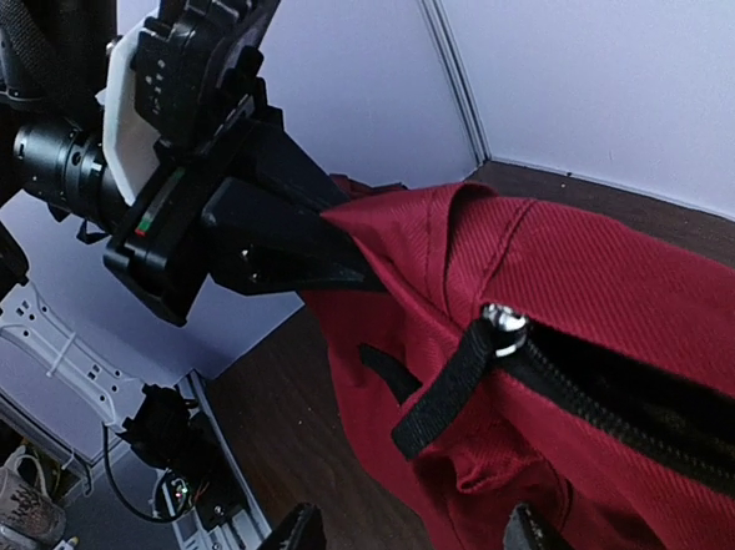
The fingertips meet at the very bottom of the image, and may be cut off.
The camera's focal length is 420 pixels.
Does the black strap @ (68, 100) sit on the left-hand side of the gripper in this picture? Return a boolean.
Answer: true
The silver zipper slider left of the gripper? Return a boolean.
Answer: false
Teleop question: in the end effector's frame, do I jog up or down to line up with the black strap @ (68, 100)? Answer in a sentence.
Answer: To aim directly at the black strap @ (68, 100), the end effector must shift, in its own frame, up.
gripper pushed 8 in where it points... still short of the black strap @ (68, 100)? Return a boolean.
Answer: false
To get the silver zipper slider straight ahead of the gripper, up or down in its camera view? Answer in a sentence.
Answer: Aiming the end effector at the silver zipper slider requires, in the camera image, a move up.
